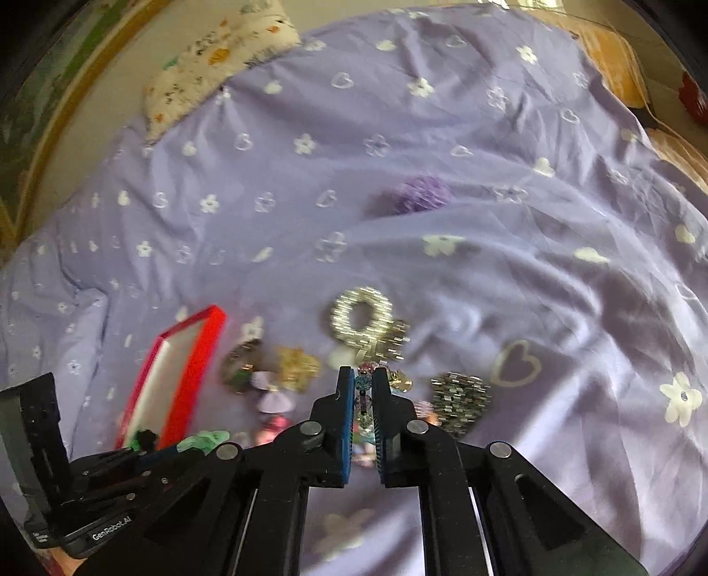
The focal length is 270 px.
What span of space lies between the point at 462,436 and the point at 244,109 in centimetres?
64.8

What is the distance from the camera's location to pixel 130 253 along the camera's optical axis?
1.724 feet

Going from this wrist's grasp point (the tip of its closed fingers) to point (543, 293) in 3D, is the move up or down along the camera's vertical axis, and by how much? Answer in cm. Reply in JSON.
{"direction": "up", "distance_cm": 4.4}

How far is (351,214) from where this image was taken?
38.8 centimetres

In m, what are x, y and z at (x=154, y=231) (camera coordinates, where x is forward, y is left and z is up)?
(0.513, 0.505, 0.179)

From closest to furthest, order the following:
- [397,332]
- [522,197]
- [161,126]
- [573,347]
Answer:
[573,347] < [397,332] < [522,197] < [161,126]

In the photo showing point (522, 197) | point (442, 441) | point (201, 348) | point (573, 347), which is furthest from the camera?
point (201, 348)

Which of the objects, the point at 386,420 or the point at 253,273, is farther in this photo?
the point at 253,273

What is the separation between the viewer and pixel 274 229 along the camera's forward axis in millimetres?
453

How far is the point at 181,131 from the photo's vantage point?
17.43 inches

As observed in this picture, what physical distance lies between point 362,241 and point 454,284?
0.136 metres

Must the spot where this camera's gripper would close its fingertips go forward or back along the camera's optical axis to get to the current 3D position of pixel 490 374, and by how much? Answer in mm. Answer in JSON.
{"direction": "forward", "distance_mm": 39}

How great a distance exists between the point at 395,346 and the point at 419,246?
11.2cm

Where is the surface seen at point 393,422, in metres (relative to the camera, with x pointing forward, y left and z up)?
(0.084, -0.011, -0.039)

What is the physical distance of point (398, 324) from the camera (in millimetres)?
227

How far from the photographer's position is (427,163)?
395mm

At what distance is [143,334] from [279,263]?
1.436 ft

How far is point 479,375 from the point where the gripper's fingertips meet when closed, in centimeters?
9.2

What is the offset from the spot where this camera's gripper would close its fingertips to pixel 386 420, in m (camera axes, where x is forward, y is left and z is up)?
(-0.045, -0.008, -0.002)

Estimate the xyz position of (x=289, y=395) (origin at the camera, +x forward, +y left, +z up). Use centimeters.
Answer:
(23.2, 6.3, -8.2)

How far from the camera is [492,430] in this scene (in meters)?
0.132

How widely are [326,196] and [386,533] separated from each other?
18.16 inches

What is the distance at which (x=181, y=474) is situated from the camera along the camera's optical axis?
12.7 centimetres

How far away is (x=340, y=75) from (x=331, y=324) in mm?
460

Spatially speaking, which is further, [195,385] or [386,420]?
[195,385]

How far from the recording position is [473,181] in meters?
0.333

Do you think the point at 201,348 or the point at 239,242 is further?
the point at 239,242
